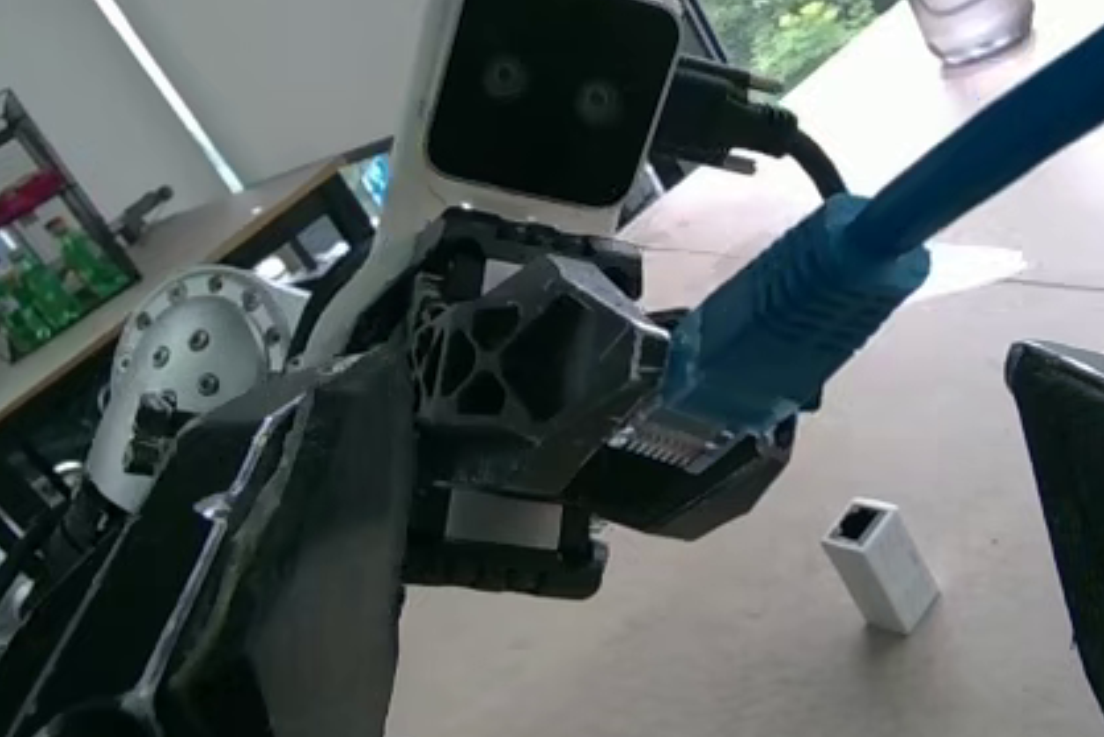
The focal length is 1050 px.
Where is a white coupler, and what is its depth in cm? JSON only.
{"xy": [883, 566], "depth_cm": 29.0}
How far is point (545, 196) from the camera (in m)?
0.209
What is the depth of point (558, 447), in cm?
15.4
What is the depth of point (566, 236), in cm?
20.4
